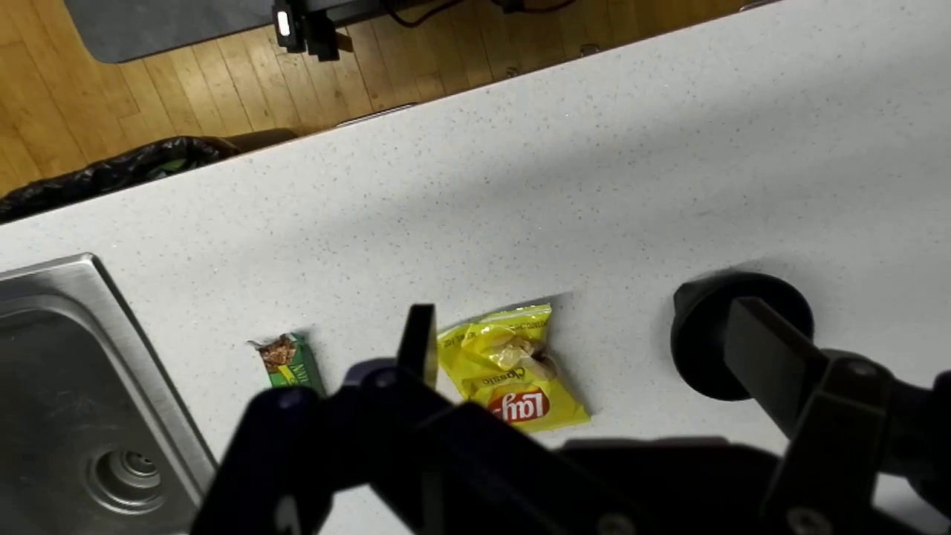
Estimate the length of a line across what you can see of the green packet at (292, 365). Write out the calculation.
Real size ≈ 4.4 cm
Opposite edges: (270, 378), (313, 354)
Apparent size = √((313 - 270)² + (378 - 354)²) = 49 px
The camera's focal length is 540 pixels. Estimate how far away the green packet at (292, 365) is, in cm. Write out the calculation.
Depth = focal length · real size / apparent size = 540 · 4.4 / 49 = 48.5 cm
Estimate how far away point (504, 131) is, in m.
0.466
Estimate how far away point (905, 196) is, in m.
0.496
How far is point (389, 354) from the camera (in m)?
0.537
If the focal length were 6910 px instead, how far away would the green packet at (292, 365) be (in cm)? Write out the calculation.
Depth = focal length · real size / apparent size = 6910 · 4.4 / 49 = 620.5 cm
